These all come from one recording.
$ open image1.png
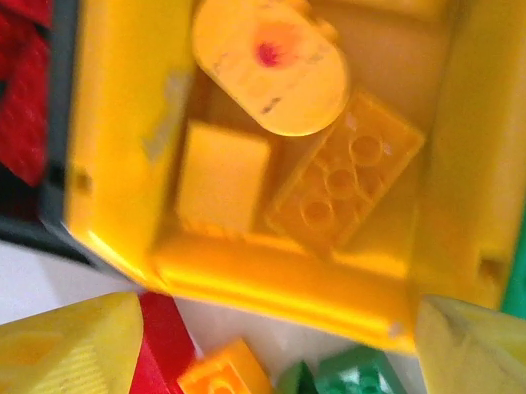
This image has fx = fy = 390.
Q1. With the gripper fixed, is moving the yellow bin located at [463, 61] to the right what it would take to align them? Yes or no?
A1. No

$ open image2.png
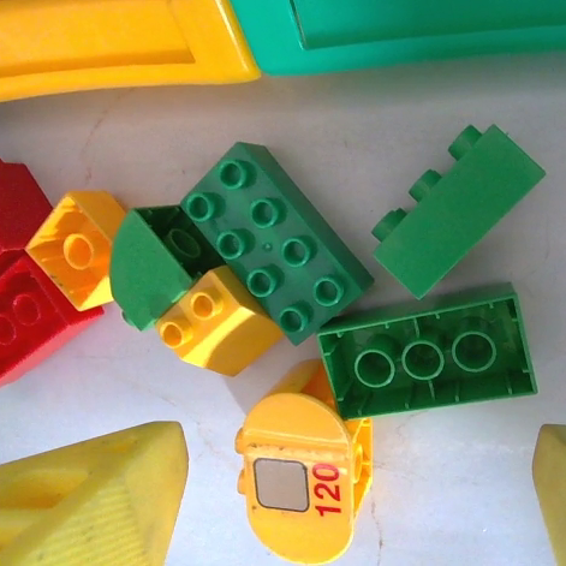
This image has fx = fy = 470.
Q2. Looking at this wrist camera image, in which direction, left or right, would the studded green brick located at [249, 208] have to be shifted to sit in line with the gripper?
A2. Right

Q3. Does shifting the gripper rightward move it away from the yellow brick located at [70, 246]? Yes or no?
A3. Yes

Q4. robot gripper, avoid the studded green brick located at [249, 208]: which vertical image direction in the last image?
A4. Down

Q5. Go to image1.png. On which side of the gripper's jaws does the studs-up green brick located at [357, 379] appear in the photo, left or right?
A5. Right

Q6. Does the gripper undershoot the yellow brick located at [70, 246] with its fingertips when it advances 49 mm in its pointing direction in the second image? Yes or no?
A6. Yes

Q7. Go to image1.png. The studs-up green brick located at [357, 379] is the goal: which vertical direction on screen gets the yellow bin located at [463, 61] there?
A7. Down

